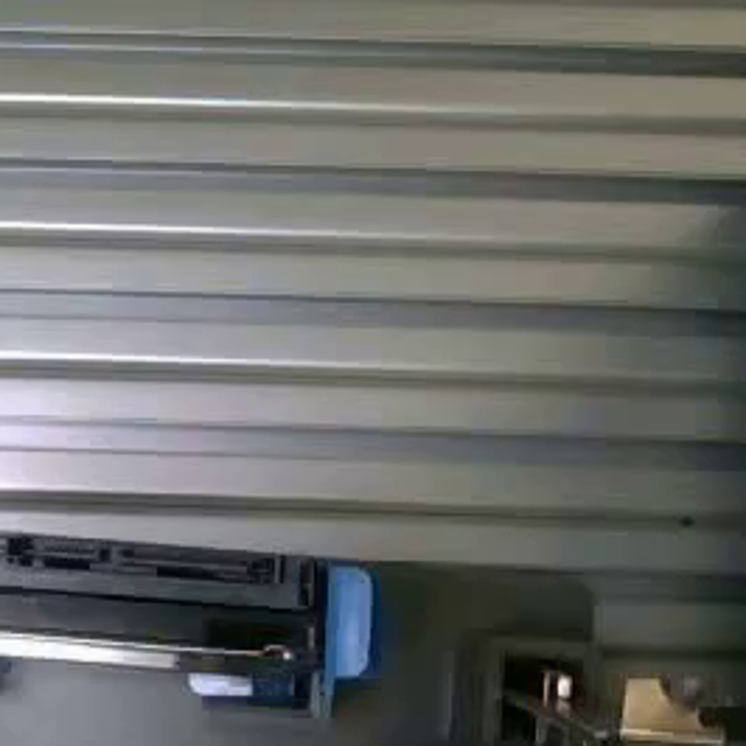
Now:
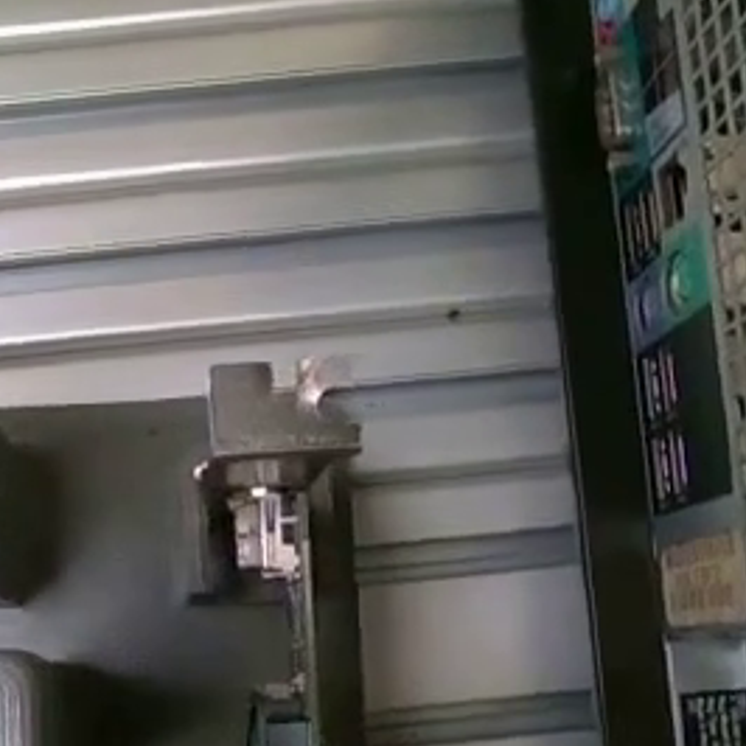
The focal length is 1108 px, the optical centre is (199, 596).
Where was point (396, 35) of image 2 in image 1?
[665, 278]
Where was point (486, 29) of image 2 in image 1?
[744, 282]
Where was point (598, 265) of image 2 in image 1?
out of view
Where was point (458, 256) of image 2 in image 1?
[699, 476]
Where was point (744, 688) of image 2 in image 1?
out of view
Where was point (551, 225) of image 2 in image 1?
out of view
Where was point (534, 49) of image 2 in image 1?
out of view
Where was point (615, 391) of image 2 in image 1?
out of view
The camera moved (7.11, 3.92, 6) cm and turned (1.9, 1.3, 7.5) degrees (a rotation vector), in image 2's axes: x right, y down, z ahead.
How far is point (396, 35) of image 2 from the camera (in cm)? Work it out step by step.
In image 1: (665, 278)
Lens distortion: small
With the camera's turn undone = (665, 278) rotated by (-1.9, -1.3, -7.5) degrees = (589, 265)
Disparity in y = 265 - 35 = 230 px
Pixels from centre = 265 - 596 = -331 px
Depth = (focal length × move down - pixels from centre × move ahead) / disparity = (1108 × 3.92 - (-331) × 6) / 230 = (4343.36 - (-1986)) / 230 = 6329.36 / 230 = 27.5 cm
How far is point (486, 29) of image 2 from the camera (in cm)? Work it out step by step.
In image 1: (744, 282)
Lens distortion: small
With the camera's turn undone = (744, 282) rotated by (-1.9, -1.3, -7.5) degrees = (666, 259)
Disparity in y = 259 - 29 = 230 px
Pixels from centre = 259 - 596 = -337 px
Depth = (focal length × move down - pixels from centre × move ahead) / disparity = (1108 × 3.92 - (-337) × 6) / 230 = (4343.36 - (-2022)) / 230 = 6365.36 / 230 = 27.7 cm
